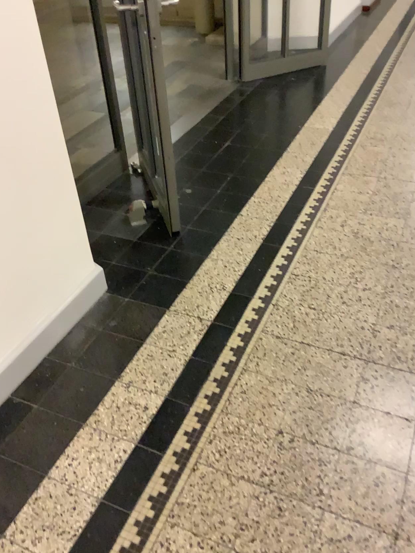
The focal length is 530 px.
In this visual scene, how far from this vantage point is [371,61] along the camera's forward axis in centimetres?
470

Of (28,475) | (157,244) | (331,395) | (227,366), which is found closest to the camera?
(28,475)

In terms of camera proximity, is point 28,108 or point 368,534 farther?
point 28,108

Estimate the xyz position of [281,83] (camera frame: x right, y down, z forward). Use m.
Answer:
(0.63, -1.63, 4.41)

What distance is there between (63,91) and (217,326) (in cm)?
332

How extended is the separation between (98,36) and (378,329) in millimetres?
2041

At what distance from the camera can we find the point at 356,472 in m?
1.60

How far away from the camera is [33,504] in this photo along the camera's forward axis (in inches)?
62.1

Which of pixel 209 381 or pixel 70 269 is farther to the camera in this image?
pixel 70 269

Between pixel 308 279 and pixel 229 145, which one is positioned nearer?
pixel 308 279

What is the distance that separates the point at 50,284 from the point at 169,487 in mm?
860

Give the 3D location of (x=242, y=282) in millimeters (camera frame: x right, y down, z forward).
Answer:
(154, 24, 2346)

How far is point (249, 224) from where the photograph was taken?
107 inches

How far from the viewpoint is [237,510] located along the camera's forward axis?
153 centimetres

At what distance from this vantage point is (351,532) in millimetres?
1461

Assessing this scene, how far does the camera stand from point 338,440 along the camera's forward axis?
5.53ft

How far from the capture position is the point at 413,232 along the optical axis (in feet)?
8.36

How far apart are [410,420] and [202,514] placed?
29.0 inches

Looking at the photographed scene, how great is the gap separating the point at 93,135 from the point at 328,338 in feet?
8.06

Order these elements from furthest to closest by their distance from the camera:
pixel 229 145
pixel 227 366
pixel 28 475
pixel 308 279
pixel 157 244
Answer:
pixel 229 145, pixel 157 244, pixel 308 279, pixel 227 366, pixel 28 475

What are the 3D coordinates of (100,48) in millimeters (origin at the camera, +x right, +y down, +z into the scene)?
(-575, -1224, 2805)

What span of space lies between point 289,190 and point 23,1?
1767mm

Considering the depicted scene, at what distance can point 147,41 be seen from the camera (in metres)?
2.11
